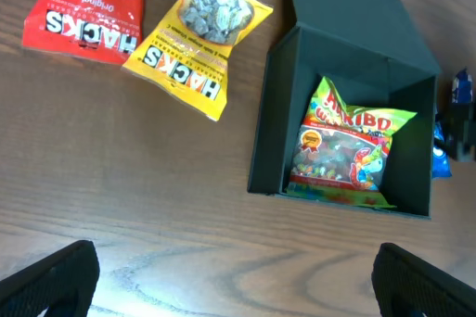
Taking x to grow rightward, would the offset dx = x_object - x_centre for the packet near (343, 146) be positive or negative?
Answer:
Positive.
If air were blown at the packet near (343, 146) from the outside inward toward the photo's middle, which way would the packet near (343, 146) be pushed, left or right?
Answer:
Left.
